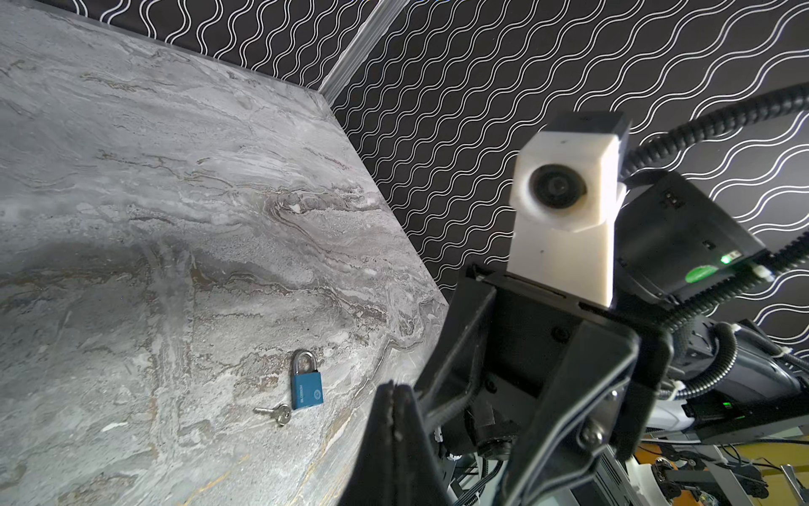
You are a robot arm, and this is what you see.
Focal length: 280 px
[request] Which way, right or left, should a helper shove the blue padlock, as seen by the camera, so the gap between it and the gripper shrinks?
[reply] Right
[request] If I push the small key located at (282, 412) from its right side, will it move toward the centre or away from the centre of the photo?
[reply] Away from the centre
[request] Which way should the small key located at (282, 412) slide to reach the nearer side edge of the photo, left or right?
[reply] Left
